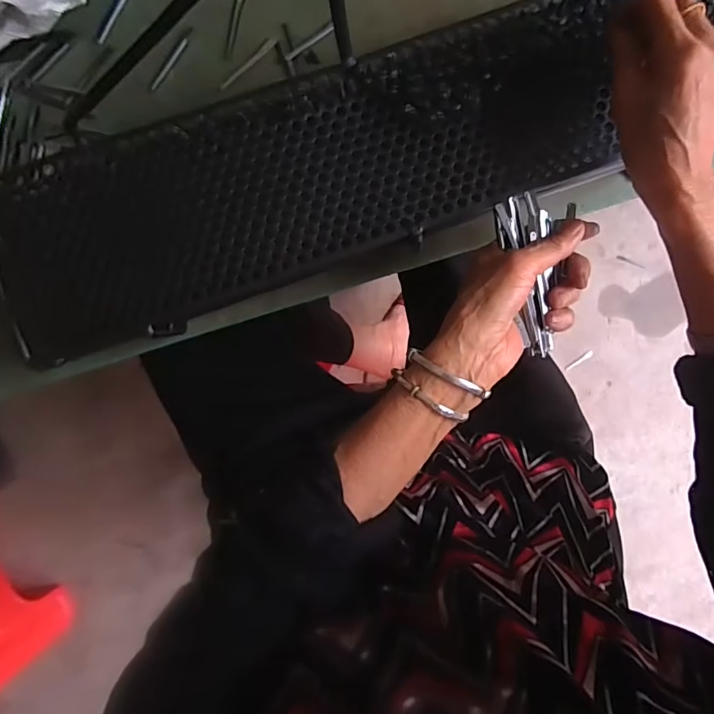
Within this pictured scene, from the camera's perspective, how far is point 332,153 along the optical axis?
0.36m

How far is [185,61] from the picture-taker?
1.403 ft

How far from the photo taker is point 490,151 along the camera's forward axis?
34.1 cm

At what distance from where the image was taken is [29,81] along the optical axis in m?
0.43

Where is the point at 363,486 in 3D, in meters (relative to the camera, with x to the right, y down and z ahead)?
(0.008, 0.080, 0.317)

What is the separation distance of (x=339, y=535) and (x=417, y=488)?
0.10 m

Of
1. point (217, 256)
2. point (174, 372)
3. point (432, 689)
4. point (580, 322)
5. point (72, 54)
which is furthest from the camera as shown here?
point (580, 322)

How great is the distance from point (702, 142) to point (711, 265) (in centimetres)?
7.9

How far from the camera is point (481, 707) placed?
0.23m

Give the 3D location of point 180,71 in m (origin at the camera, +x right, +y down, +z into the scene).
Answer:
(-0.155, -0.259, 0.431)

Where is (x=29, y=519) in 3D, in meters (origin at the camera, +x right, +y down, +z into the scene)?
(-0.643, 0.315, 1.121)

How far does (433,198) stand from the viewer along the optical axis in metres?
0.35

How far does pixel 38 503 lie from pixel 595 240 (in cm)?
129.2

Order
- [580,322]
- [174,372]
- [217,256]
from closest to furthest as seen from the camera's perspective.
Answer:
1. [217,256]
2. [174,372]
3. [580,322]

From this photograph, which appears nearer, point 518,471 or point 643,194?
point 643,194

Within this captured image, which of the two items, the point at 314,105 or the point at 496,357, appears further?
the point at 314,105

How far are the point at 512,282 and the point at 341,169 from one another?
0.16 meters

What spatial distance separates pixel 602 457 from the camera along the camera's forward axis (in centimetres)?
103.6

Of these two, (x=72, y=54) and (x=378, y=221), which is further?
(x=72, y=54)

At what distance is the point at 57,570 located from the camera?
1150 millimetres

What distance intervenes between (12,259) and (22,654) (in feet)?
3.35

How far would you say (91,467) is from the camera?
1.10 m

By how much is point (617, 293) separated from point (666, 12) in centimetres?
84.8
